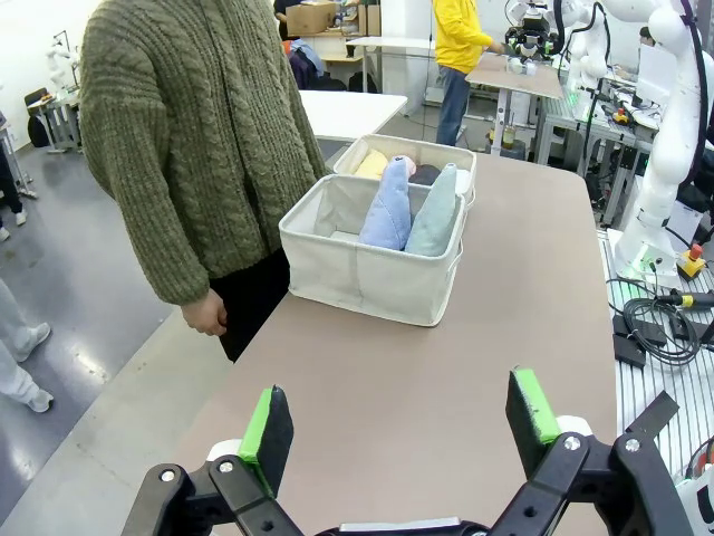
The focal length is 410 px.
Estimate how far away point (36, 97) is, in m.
3.81
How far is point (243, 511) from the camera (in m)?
0.08
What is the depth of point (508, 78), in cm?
204.2
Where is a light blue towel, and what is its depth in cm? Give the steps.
Pixel: (387, 223)
Edges: (375, 197), (409, 210)
Size in the image = sqrt((409 - 375)^2 + (210 - 197)^2) = 36 px
Physical size: about 6.4 cm
Distance = focal length * physical size / size in the image = 410 * 6.4 / 36 = 72.9 cm
